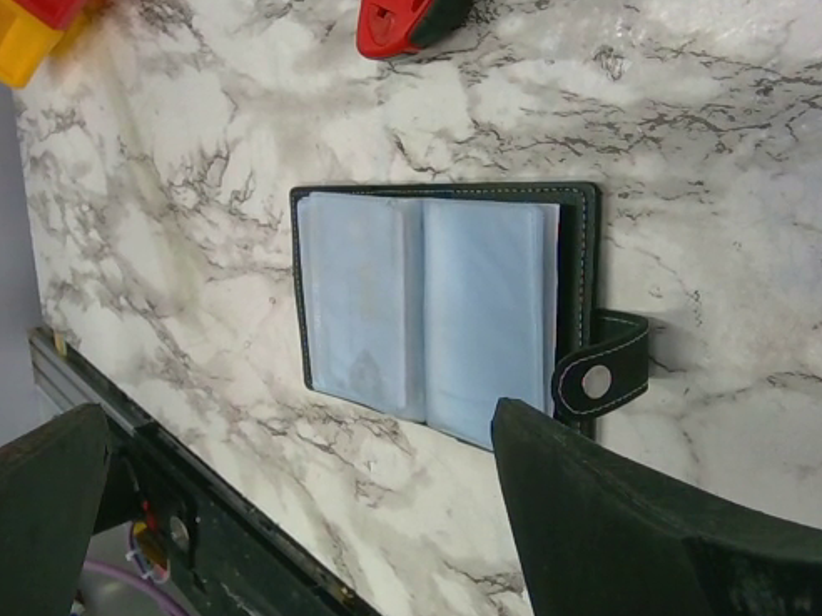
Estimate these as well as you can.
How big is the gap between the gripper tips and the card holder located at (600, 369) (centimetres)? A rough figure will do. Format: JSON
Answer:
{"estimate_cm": 9}
